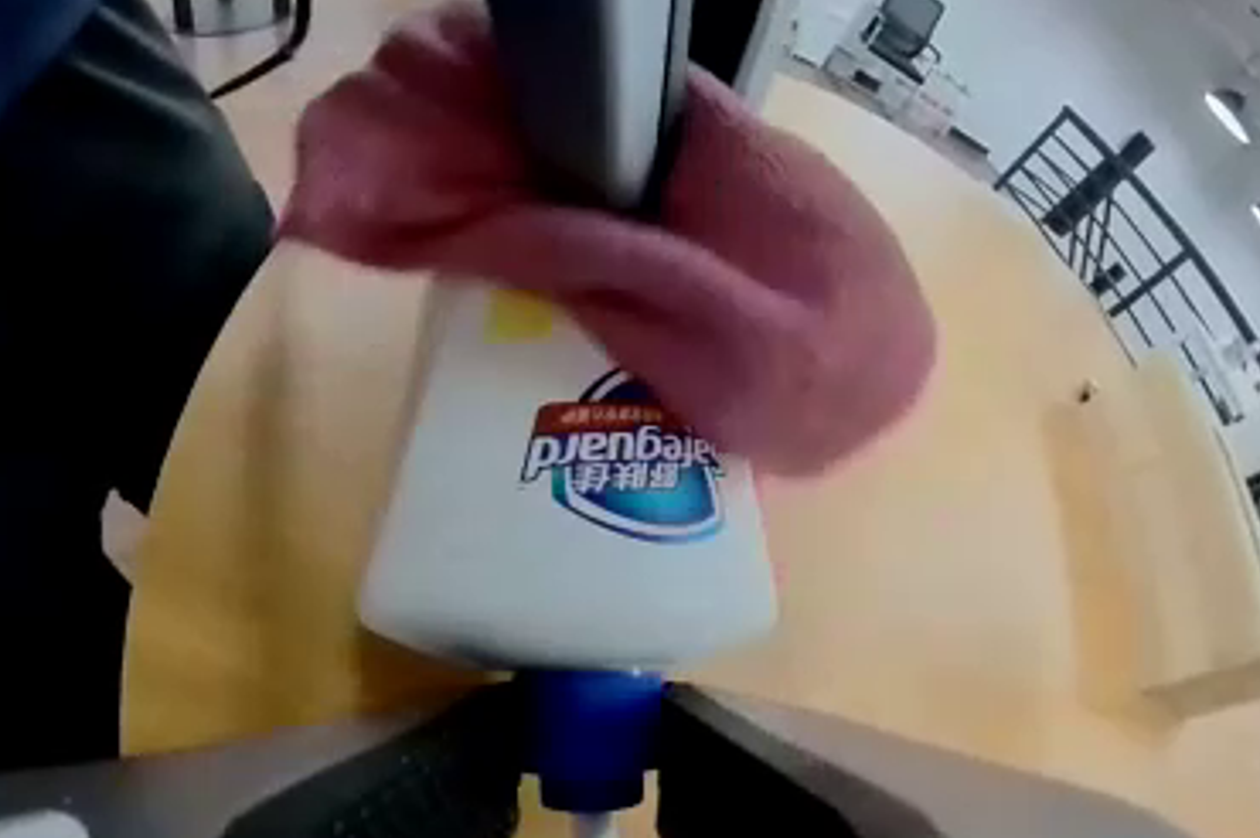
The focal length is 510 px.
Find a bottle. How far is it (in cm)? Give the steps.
Pixel: (556, 522)
Edge pixels: (553, 664), (622, 372)
Span in pixels = √((622 - 553)² + (664 - 372)²) = 300 px
True span ≈ 5.7 cm
Depth = focal length · true span / span in pixels = 510 · 5.7 / 300 = 9.7 cm
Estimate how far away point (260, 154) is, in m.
1.265
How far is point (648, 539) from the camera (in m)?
0.093
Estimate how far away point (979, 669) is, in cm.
17.2
